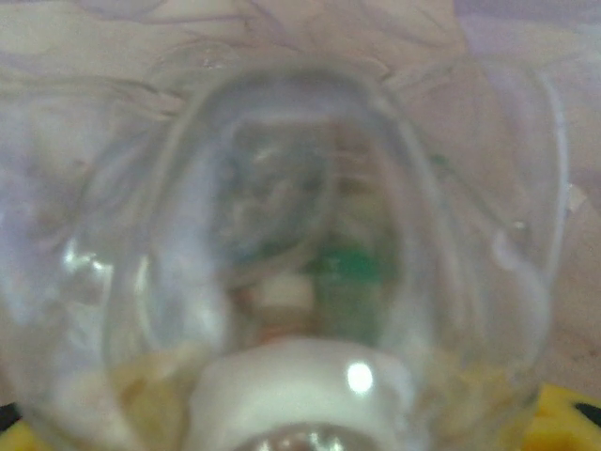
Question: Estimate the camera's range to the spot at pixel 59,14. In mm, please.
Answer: About 405 mm.

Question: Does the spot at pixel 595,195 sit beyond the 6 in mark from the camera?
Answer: yep

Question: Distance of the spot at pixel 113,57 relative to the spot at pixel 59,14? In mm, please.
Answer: 76 mm or so.

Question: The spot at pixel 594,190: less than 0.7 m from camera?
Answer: yep

